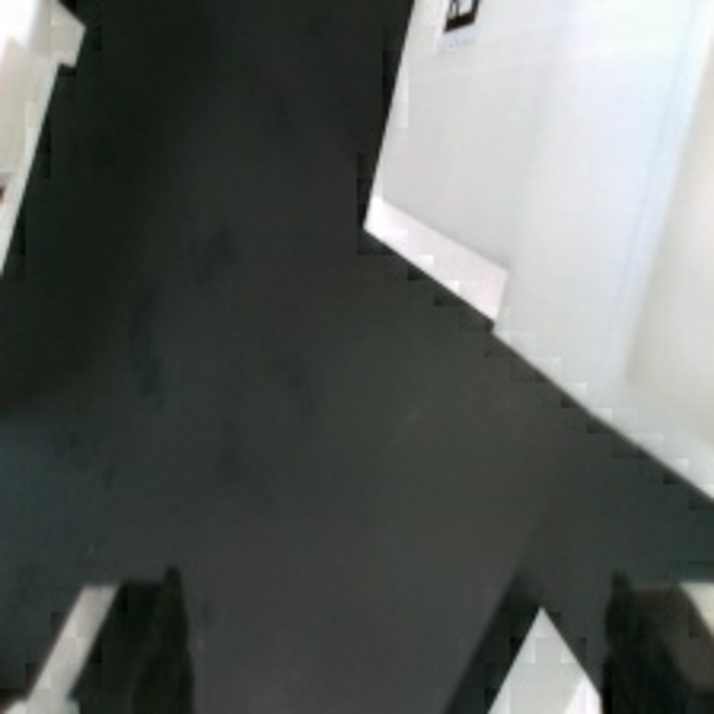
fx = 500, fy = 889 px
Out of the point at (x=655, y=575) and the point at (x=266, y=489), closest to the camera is the point at (x=266, y=489).
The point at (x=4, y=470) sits 16.4 cm from the camera.
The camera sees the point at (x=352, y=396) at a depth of 19.3 cm.
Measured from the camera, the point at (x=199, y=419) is 17.9 cm away.
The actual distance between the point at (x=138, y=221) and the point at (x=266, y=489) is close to 6.9 cm.
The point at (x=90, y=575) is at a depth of 17.6 cm.
